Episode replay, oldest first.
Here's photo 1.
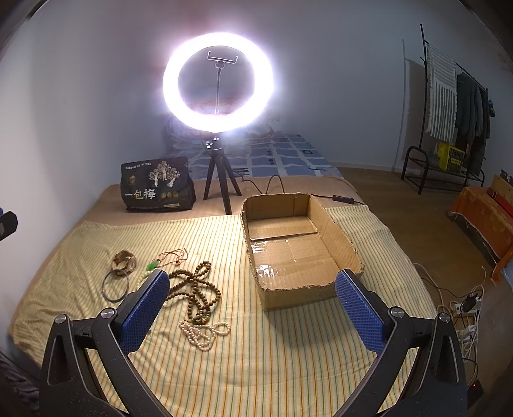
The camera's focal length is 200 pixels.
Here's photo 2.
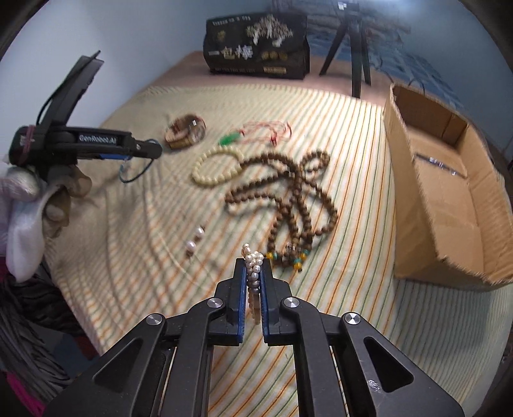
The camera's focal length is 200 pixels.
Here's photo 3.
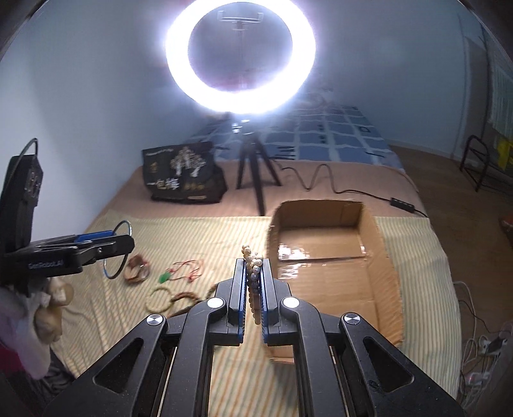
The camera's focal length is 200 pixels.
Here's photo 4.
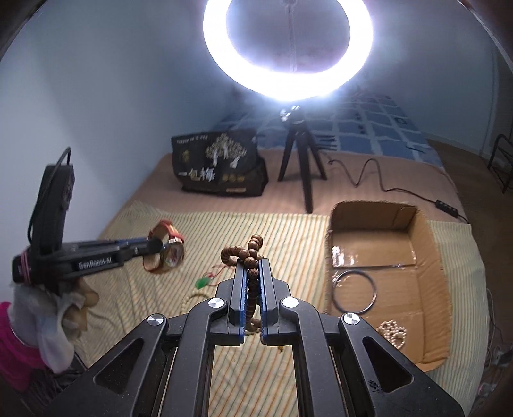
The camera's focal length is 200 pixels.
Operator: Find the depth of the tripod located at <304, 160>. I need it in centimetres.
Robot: 35.4
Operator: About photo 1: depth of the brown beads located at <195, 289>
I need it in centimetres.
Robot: 30.9
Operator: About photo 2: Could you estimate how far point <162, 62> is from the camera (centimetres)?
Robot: 44.6
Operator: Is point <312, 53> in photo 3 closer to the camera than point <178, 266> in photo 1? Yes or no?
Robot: Yes
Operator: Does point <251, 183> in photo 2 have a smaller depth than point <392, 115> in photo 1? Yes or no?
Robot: Yes
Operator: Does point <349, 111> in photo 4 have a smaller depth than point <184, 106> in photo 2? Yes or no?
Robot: No
